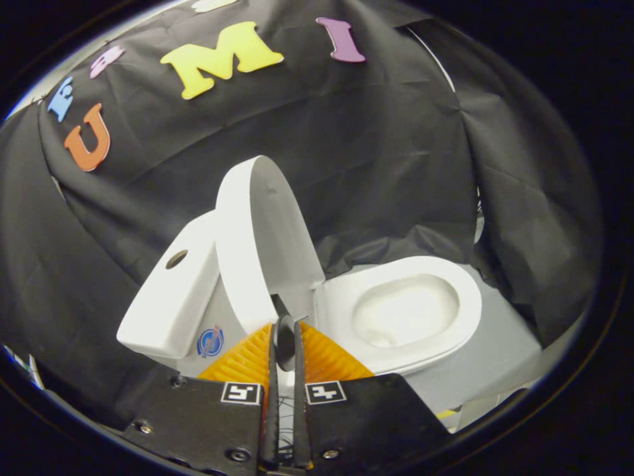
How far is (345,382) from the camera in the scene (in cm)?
7.1

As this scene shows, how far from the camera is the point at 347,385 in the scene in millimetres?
69

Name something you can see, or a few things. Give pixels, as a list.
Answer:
- glossy cistern (170,297)
- smooth white oval toilet lid (263,238)

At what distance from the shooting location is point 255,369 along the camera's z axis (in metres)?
0.087

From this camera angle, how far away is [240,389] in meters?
0.062

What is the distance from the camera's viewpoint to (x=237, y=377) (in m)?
0.078

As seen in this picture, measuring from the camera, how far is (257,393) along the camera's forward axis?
0.061 meters

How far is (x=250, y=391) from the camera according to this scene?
0.201 feet
